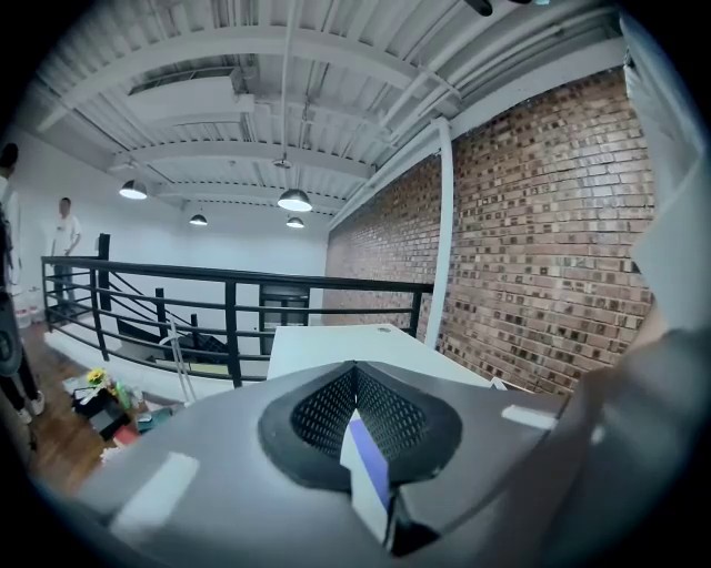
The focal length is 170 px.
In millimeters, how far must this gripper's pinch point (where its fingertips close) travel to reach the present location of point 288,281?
996

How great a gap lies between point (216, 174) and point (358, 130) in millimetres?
3628

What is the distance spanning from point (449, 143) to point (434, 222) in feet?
2.400

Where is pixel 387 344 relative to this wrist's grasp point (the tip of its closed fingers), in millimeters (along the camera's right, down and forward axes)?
(121, 206, 546)

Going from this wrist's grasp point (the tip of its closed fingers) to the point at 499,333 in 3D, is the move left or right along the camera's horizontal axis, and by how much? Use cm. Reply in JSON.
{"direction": "right", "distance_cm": 92.0}

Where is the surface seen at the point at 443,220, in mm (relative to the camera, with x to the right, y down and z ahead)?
(682, -476, 1170)

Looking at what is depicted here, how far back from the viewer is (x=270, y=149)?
2.146m

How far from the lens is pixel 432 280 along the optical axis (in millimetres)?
1499

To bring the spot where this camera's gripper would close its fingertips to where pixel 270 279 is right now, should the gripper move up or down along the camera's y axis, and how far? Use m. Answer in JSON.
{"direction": "up", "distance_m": 0.069}

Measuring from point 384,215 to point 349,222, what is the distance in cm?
188.4

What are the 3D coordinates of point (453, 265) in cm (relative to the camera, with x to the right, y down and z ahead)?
(80.5, -13.0, 125.9)

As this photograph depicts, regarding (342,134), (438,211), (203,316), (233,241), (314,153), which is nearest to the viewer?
(438,211)

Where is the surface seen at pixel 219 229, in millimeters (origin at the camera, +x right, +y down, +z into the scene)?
(-4706, -1817, 4725)

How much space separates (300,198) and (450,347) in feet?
8.095

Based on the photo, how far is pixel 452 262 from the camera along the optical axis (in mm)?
1272

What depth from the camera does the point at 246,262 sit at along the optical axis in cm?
524.0

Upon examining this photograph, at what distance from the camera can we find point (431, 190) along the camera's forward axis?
4.957 ft

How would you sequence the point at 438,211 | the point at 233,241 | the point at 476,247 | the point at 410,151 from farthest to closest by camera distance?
1. the point at 233,241
2. the point at 410,151
3. the point at 438,211
4. the point at 476,247

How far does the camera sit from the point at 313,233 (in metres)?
6.072

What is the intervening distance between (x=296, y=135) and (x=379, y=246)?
222.2cm

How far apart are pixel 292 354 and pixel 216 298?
6524 mm

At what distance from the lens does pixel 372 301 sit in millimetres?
2600

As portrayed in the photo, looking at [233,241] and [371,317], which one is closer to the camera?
[371,317]

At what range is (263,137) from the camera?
197.1 cm

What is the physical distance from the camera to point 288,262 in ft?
19.171

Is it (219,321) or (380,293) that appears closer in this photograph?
(380,293)

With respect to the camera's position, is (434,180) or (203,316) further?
(203,316)
